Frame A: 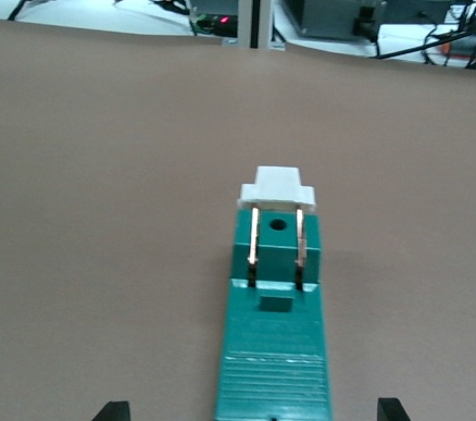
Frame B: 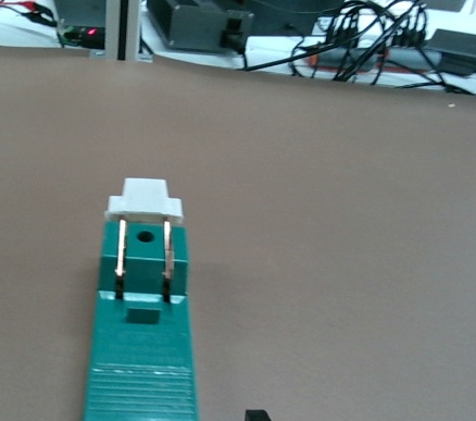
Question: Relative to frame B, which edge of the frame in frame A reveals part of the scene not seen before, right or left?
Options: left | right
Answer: left

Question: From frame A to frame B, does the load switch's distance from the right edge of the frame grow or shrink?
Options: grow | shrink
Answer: grow

